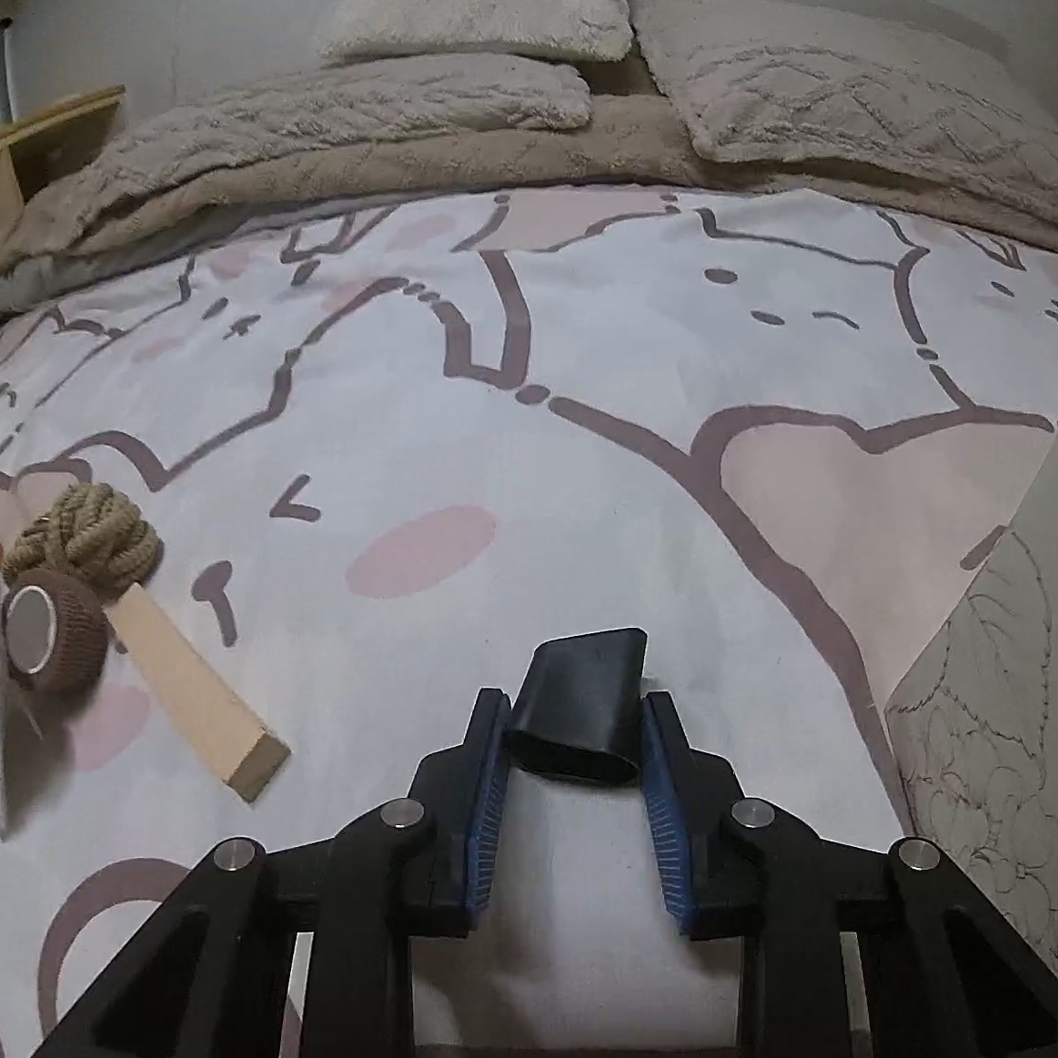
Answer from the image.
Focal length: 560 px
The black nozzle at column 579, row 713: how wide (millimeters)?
25
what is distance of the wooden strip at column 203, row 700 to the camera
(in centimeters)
11.7
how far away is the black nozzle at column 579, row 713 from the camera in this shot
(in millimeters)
107
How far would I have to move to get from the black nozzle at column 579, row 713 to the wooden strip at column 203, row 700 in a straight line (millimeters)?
96
